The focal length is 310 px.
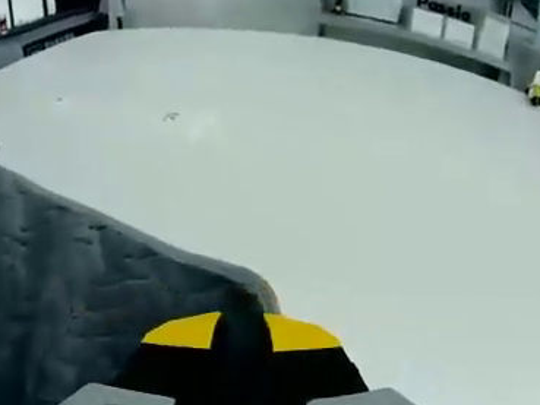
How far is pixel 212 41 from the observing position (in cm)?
63.0

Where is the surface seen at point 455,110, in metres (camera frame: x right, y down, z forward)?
(0.294, -0.134, 0.405)

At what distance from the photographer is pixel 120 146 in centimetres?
25.9

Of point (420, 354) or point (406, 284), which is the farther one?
point (406, 284)

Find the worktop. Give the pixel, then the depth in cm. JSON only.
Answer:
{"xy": [407, 190], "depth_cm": 23.8}

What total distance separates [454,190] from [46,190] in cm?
34.4

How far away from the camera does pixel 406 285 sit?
16.7 cm

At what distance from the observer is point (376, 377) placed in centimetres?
12.4

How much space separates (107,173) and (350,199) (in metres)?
0.192

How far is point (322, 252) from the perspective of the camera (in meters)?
0.184

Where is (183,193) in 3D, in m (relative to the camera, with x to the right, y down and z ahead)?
(-0.062, -0.006, 0.217)

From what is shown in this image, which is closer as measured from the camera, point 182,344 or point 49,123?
point 182,344

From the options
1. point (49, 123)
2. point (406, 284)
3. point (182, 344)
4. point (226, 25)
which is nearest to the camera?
point (182, 344)

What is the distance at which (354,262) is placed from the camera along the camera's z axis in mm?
180

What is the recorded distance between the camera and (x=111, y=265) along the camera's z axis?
155 mm

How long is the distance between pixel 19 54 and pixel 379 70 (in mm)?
2253

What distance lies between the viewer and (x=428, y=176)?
25.6cm

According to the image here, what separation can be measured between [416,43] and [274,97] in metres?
2.109
